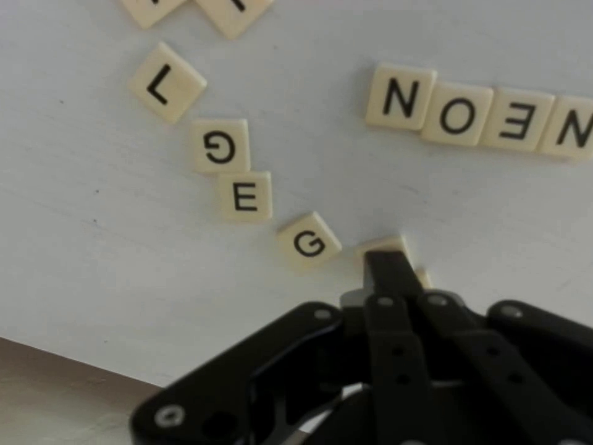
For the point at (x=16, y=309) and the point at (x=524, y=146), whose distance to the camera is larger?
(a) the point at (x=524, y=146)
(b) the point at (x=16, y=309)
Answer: b
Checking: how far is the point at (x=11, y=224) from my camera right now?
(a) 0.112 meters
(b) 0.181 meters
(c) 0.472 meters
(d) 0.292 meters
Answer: b
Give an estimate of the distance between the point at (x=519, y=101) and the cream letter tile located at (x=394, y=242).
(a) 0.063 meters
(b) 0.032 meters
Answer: a
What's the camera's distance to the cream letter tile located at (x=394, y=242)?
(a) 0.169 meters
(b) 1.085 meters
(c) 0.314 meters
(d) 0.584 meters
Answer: a
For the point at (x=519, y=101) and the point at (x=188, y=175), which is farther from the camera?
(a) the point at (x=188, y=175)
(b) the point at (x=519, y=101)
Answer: a
